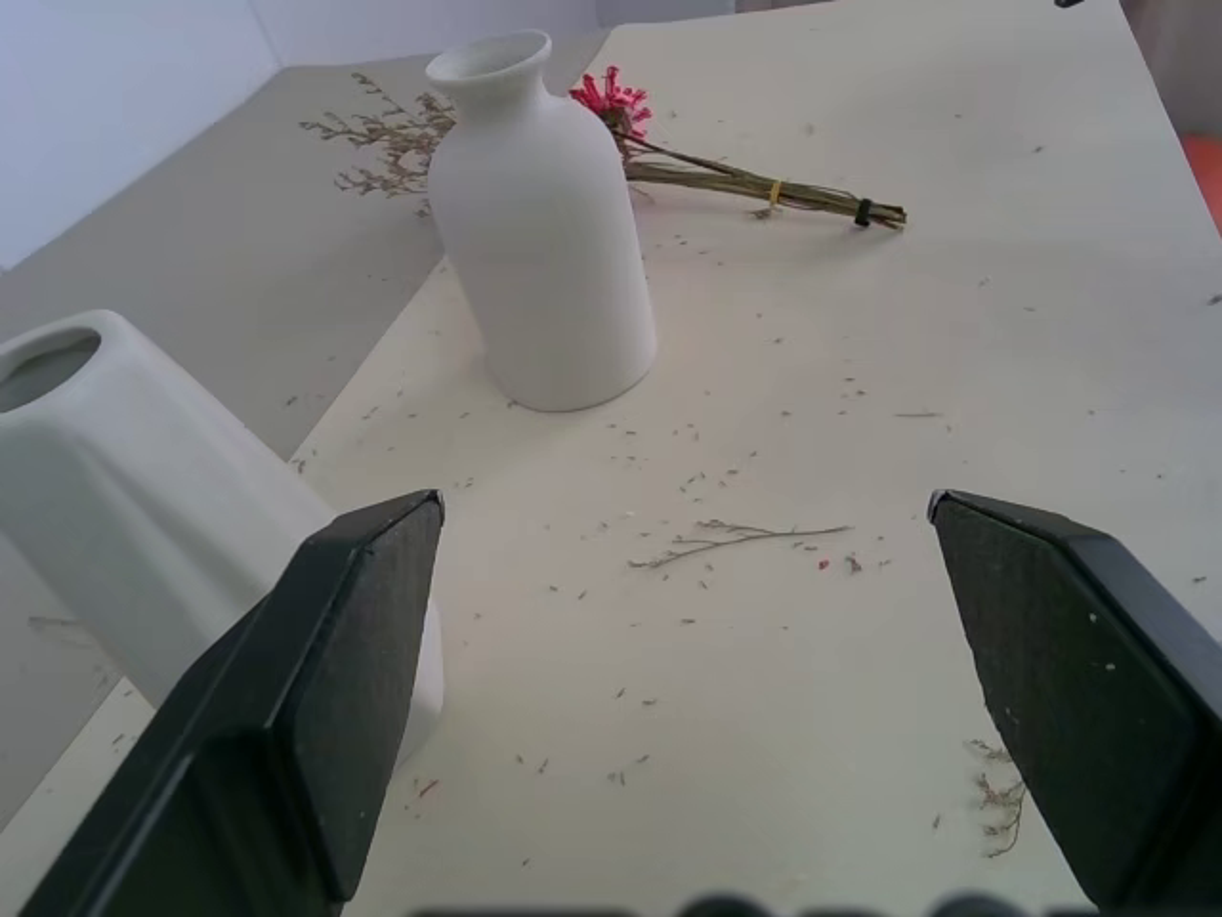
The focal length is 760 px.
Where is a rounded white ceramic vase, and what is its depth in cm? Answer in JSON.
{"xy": [527, 190], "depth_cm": 25.8}
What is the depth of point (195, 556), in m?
0.160
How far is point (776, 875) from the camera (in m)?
0.187
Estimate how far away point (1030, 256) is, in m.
0.338
